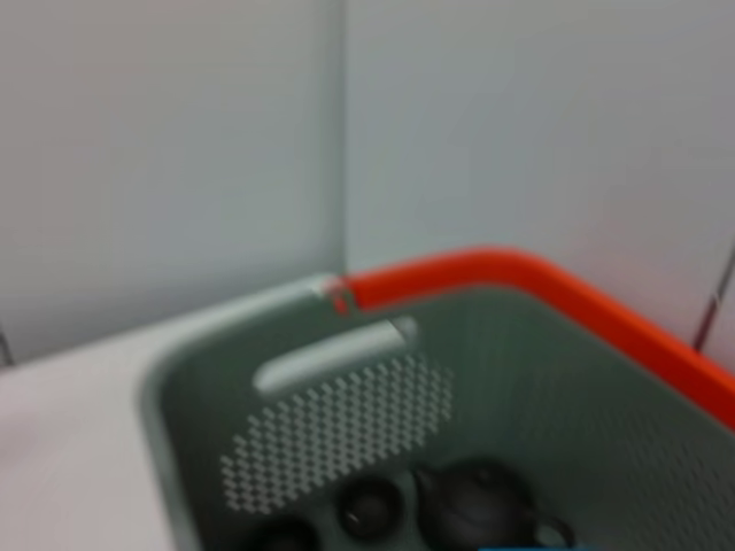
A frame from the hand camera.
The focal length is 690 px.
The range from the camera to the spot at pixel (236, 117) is 25.7 inches.
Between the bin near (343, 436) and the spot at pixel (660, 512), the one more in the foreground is the spot at pixel (660, 512).
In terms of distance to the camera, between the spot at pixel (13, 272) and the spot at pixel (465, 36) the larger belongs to the spot at pixel (13, 272).
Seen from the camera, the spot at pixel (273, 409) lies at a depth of 17.0 inches.
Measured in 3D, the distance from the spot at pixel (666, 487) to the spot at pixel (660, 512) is 0.8 inches.
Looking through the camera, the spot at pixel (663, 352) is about 14.8 inches away.
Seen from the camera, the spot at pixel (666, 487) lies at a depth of 15.7 inches.
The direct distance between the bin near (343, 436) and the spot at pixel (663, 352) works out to 8.4 inches.
